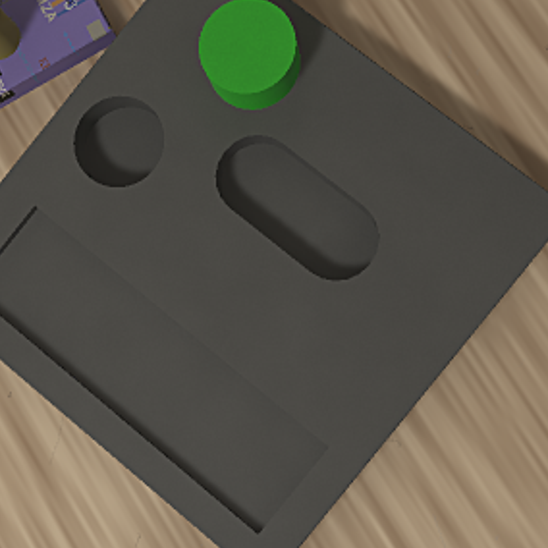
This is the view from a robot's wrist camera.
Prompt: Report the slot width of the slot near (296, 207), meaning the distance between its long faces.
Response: 2.8 cm

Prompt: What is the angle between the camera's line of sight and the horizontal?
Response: 79 degrees

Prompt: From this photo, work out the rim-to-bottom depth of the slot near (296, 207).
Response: 1.0 cm

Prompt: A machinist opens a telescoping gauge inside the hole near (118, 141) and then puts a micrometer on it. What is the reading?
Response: 3.2 cm

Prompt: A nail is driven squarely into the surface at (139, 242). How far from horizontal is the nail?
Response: 90 degrees

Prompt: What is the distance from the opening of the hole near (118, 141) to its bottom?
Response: 1.2 cm

